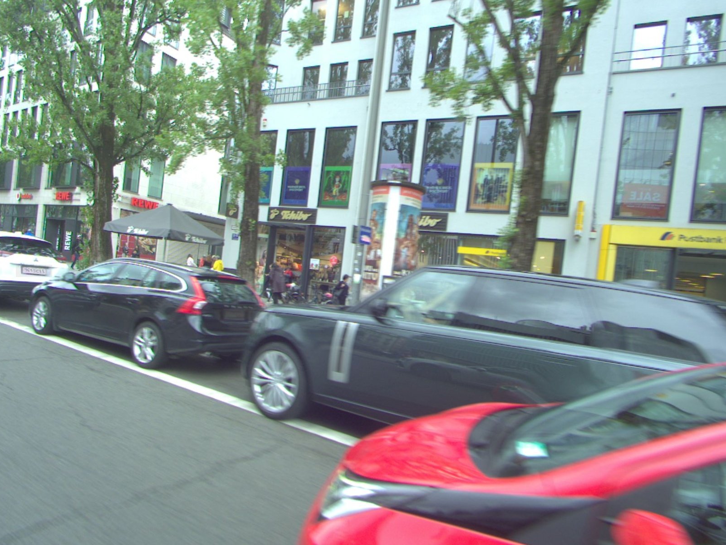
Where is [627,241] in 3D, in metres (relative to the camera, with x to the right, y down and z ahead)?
(8.68, -0.97, 15.09)

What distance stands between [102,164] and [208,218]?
17734 mm

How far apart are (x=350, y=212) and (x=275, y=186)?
14.0ft

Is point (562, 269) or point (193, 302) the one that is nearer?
point (193, 302)

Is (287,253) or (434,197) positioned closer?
(434,197)

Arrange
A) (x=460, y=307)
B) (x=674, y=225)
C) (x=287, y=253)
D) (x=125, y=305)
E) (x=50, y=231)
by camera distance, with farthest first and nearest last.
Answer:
(x=50, y=231)
(x=287, y=253)
(x=674, y=225)
(x=125, y=305)
(x=460, y=307)

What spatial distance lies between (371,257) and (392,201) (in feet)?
4.96

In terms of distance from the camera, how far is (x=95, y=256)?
54.0ft

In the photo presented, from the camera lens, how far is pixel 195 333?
19.3 feet

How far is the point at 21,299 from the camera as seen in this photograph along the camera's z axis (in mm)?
9683

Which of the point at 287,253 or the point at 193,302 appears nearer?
the point at 193,302

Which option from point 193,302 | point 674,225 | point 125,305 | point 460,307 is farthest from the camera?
point 674,225

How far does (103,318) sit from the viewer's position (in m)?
6.50

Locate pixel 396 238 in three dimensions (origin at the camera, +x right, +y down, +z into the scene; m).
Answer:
(0.86, -0.85, 11.81)

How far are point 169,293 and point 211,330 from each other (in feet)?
2.44

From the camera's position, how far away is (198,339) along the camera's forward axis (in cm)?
588

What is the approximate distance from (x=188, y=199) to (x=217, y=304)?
101 ft

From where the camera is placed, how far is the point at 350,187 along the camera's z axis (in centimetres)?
1966

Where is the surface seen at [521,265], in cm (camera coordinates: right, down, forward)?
(318, -13, 914)

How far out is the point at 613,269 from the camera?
15257 mm

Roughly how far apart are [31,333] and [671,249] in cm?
1725

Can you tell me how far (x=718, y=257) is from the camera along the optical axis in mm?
14483

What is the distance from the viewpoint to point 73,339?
7293 millimetres
